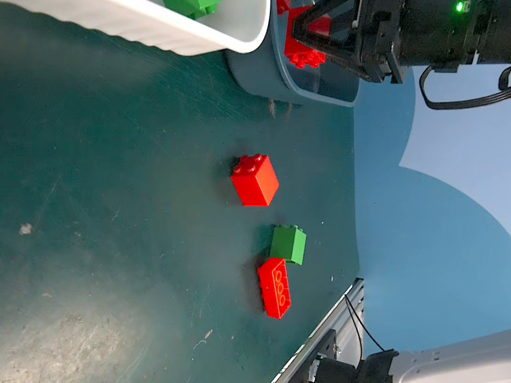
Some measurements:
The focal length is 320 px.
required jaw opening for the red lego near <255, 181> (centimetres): 4.3
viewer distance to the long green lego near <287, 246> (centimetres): 39.9
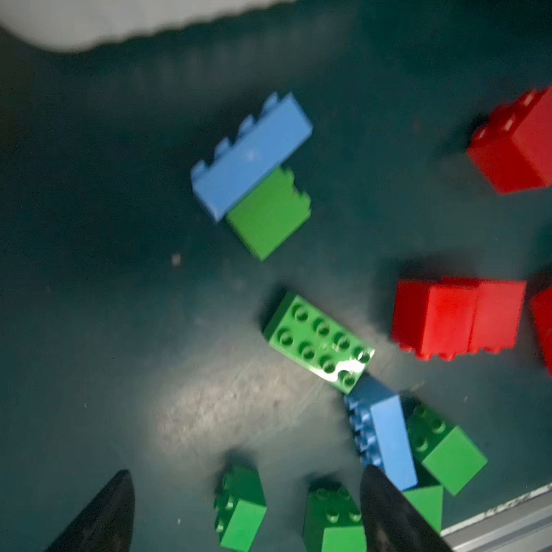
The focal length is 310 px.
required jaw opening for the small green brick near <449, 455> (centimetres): 3.3
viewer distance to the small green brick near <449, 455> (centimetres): 20.3
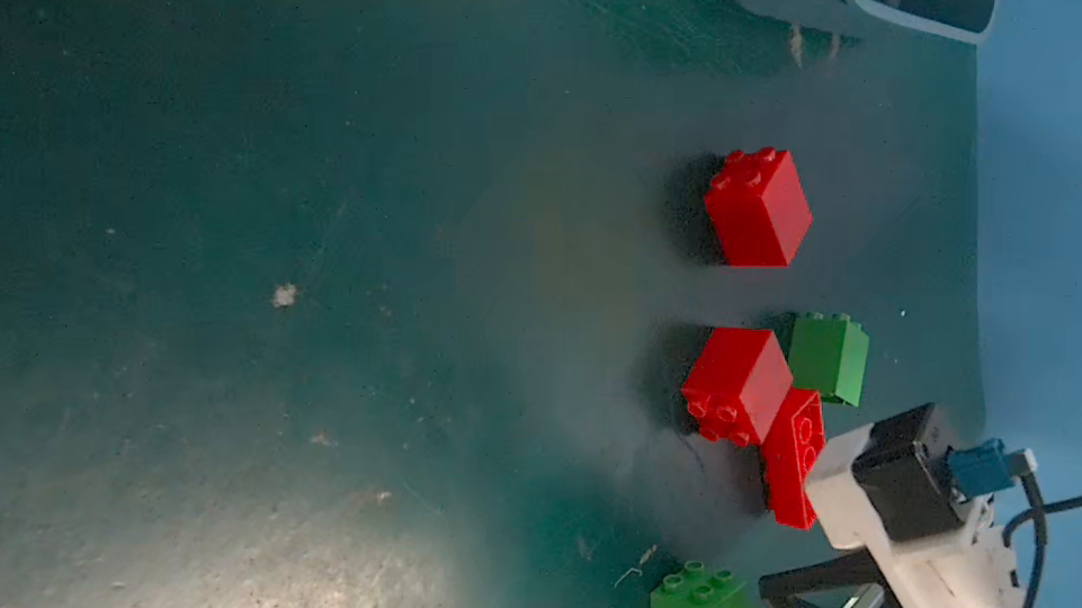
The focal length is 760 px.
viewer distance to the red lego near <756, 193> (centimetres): 32.7
